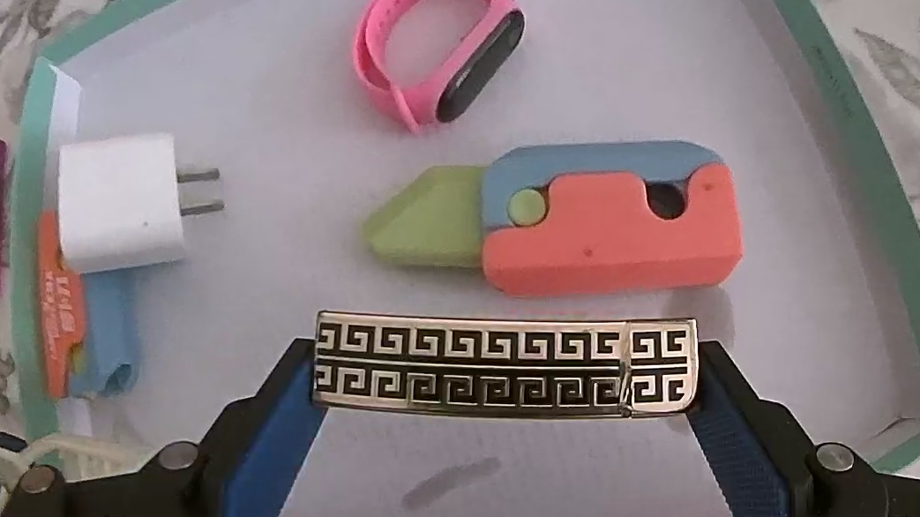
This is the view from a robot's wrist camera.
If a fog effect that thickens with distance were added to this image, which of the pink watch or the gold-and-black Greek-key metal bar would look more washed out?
the pink watch

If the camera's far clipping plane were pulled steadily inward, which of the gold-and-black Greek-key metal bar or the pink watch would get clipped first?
the pink watch

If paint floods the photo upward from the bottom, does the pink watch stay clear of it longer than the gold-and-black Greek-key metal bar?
yes

